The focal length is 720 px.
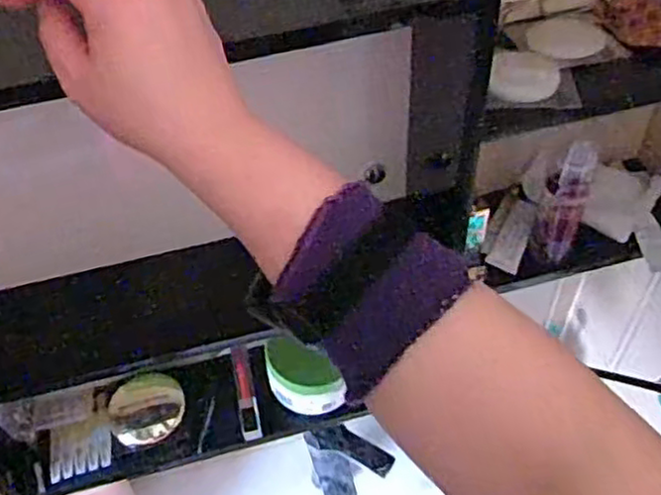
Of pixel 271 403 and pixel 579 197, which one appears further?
pixel 271 403

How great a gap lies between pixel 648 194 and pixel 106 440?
0.572m

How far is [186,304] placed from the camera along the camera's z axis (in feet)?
2.449

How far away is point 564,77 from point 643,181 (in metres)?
0.212

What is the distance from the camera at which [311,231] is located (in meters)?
0.321

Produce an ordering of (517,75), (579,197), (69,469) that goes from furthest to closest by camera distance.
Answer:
(69,469)
(579,197)
(517,75)

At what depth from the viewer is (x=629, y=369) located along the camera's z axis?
790 millimetres

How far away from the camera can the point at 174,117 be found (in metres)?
0.330

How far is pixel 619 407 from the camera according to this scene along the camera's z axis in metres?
0.322

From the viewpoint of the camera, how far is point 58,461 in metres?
0.709

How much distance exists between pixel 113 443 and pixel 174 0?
51.3 centimetres

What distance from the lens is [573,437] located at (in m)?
0.301

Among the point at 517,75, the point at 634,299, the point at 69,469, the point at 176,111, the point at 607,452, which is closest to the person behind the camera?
the point at 607,452

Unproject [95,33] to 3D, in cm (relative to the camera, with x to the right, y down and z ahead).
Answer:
(-10.8, -9.8, 32.6)

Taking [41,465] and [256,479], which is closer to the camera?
[41,465]

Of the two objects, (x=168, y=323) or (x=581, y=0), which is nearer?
(x=581, y=0)

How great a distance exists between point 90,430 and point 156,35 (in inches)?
20.34

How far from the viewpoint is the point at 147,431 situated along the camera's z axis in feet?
2.450

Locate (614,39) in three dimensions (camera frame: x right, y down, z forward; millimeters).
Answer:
(205, -150, 516)

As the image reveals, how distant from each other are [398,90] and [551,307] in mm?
433

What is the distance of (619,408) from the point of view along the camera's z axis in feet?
1.055

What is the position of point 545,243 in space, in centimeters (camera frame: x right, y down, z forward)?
(18.7, -0.4, 62.5)

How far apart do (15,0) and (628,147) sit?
573 millimetres
